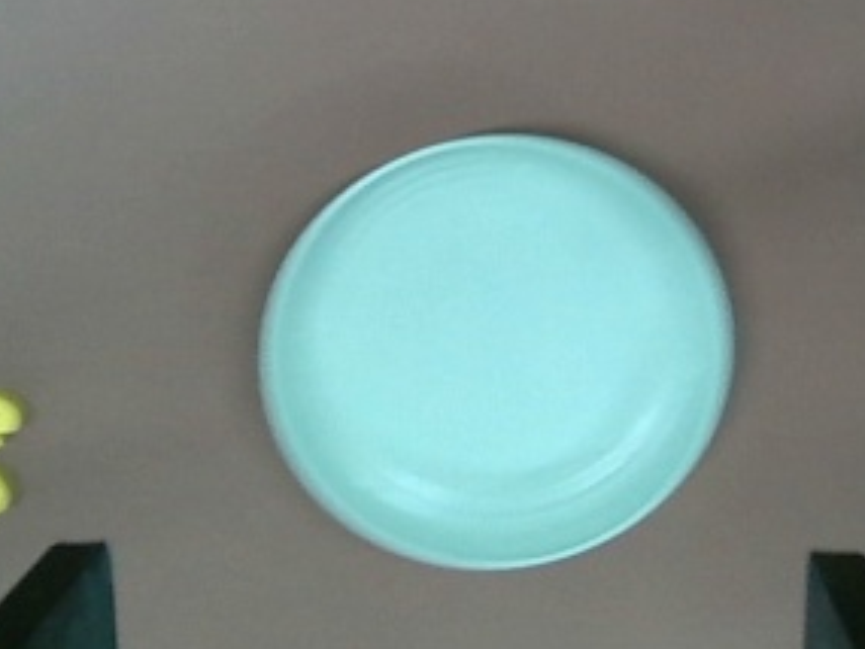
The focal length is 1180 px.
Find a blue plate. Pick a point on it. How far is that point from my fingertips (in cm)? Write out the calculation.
Where the fingertips would meet: at (470, 578), depth ~ 16.4 cm
Blue plate: at (502, 341), depth ~ 52.5 cm
Forward = object depth - fingertip depth = 52.5 - 16.4 = 36.1 cm
Right of the fingertips ~ -0.9 cm
Down from the fingertips ~ 2.5 cm
Total distance = sqrt(forward**2 + right**2 + down**2) = sqrt(36.1**2 + (-0.9)**2 + 2.5**2) = 36.2 cm
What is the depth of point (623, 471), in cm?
53.7
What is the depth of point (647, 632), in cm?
57.0
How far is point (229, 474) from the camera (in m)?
0.539
